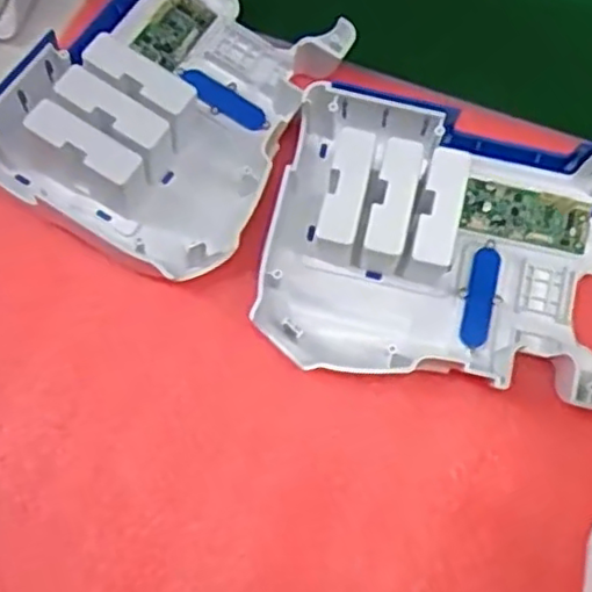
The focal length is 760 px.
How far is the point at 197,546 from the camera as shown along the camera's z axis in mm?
376

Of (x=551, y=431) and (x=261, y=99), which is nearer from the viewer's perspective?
(x=551, y=431)

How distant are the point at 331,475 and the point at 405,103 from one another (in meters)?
0.19

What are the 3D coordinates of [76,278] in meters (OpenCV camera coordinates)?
(-0.120, -0.010, 0.423)

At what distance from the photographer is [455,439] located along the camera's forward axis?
15.24 inches

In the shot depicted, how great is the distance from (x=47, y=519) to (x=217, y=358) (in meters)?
0.11

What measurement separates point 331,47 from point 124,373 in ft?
0.71

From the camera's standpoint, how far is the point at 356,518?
0.38 m

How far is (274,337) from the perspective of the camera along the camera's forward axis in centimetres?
38.8

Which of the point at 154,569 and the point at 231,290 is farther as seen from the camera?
the point at 231,290

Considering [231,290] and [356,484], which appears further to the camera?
[231,290]

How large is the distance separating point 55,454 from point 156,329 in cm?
8.0

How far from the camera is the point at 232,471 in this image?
38.8 cm

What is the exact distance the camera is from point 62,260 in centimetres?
42.5

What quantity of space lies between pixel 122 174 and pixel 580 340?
0.832ft

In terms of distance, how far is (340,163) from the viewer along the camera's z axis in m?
0.37

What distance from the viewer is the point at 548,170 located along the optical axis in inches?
16.56

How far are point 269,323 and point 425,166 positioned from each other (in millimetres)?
110

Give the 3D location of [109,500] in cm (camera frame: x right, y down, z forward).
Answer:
(-9.1, 10.1, 38.6)

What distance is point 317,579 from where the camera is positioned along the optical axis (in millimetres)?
369

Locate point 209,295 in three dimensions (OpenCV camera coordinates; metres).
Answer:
(-0.047, -0.001, 0.422)
